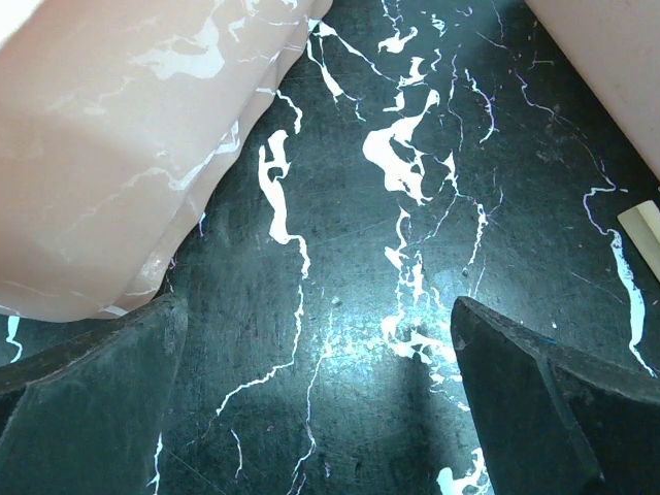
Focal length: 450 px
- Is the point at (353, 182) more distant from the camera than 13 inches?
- No.
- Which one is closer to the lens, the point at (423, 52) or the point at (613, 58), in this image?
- The closer one is the point at (613, 58).
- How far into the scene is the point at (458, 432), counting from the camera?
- The point at (458, 432) sits about 6.3 inches away.
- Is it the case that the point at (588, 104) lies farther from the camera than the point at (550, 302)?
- Yes.
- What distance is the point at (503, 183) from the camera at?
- That's 7.7 inches.
